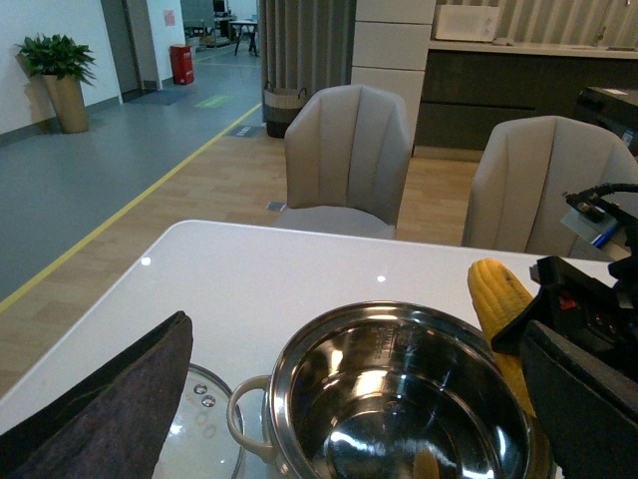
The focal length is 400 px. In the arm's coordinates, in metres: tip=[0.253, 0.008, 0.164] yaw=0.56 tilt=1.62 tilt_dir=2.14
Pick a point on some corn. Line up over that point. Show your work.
Corn: at (499, 296)
Where the gripper would land: below the picture
Error right in the picture ≈ 0.130 m
Error up in the picture ≈ 0.166 m
Picture right, in the arm's axes = (cos(yaw), sin(yaw)) = (cos(0.56), sin(0.56)) = (0.847, 0.531)
Picture up, in the arm's axes = (-sin(yaw), cos(yaw)) = (-0.531, 0.847)
Move = error right · picture right + error up · picture up = 0.130 · (0.847, 0.531) + 0.166 · (-0.531, 0.847) = (0.022, 0.210) m
Target = tip + move = (0.253, 0.008) + (0.022, 0.210) = (0.275, 0.218) m
Length of the move = √(0.022² + 0.210²) = 0.211 m
Lined up already (within 0.02 m)? 0.211 ≥ 0.02, so no
